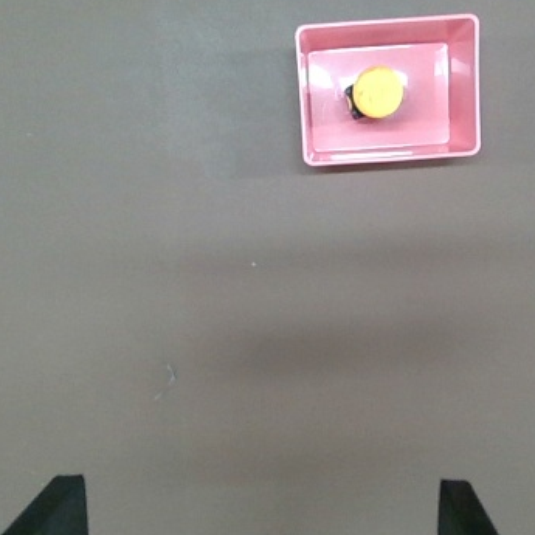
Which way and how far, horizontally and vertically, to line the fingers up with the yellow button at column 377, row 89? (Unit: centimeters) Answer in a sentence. The sideways and vertical offset from the gripper's axis to the yellow button at column 377, row 89 is 6.8 cm to the right and 16.9 cm up.
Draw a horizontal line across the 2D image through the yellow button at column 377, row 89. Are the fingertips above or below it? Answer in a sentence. In the 2D image, the fingertips are below the yellow button at column 377, row 89.
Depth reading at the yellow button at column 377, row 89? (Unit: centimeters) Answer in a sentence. The depth of the yellow button at column 377, row 89 is 46.3 cm.
